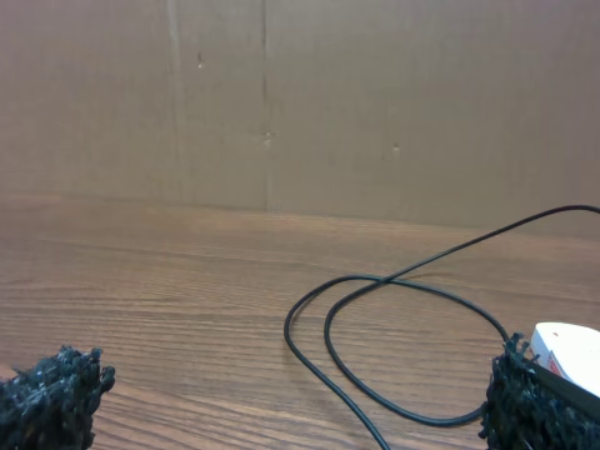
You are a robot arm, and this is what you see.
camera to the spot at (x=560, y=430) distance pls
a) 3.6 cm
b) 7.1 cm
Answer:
b
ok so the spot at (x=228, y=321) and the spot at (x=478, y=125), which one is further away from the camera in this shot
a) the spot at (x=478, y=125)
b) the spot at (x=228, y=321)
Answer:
a
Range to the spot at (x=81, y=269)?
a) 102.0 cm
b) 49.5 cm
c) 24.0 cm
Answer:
b
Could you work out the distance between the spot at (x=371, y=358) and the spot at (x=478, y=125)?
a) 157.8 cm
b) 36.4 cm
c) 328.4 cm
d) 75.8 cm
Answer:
b
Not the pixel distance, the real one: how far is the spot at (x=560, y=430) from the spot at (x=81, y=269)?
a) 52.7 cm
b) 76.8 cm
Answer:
a
